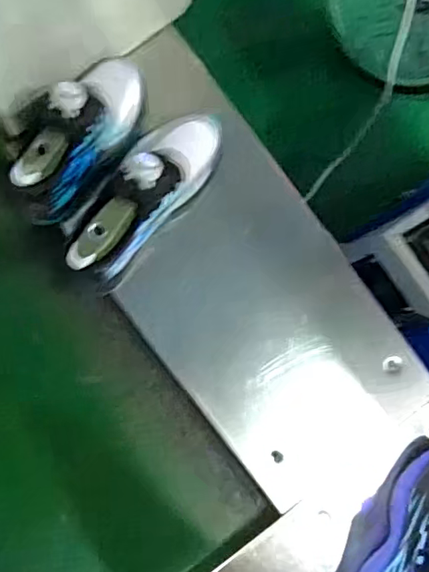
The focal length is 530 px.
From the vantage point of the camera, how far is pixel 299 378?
0.620 meters

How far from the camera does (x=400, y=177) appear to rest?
1.460 m

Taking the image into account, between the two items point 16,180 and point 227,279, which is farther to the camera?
point 227,279

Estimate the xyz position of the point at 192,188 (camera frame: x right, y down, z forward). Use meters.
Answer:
(-0.025, -0.100, 0.577)

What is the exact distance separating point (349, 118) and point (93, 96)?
3.050 feet

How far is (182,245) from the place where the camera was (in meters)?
0.609

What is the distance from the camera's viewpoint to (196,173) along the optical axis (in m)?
0.579

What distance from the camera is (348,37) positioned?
147.7 centimetres

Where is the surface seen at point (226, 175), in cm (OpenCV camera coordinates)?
(1.2, -12.0, 61.6)

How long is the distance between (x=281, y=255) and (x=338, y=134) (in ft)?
2.767

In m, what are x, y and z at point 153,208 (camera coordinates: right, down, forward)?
(-0.062, -0.075, 0.537)

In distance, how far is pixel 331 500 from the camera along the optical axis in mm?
601

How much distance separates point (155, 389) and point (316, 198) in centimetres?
91.4

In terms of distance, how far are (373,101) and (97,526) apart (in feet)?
3.713

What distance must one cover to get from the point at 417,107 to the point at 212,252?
1208mm

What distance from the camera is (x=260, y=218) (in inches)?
24.19

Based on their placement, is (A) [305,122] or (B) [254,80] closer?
(B) [254,80]

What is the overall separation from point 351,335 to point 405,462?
164mm

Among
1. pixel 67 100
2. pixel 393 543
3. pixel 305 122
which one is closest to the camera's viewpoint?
pixel 67 100

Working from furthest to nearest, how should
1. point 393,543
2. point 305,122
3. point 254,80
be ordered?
point 305,122 > point 254,80 > point 393,543

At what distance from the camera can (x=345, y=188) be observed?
1404mm

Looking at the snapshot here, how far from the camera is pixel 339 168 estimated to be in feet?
4.514
